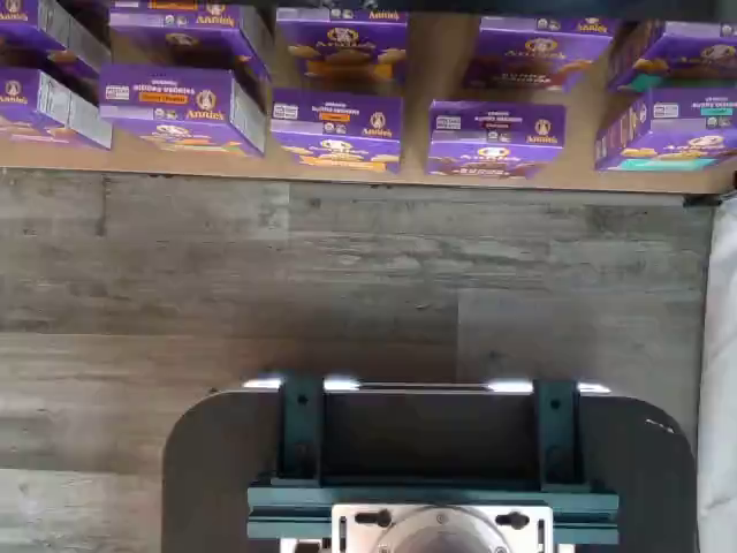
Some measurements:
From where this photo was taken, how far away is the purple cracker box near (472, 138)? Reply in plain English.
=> Relative to the camera, the purple cracker box near (472, 138) sits at a depth of 72.4 cm.
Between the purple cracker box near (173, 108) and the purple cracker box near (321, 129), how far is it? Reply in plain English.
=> The real-world distance between the purple cracker box near (321, 129) and the purple cracker box near (173, 108) is approximately 15.6 cm.
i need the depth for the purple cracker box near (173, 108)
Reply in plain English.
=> The camera depth at the purple cracker box near (173, 108) is 72.9 cm.
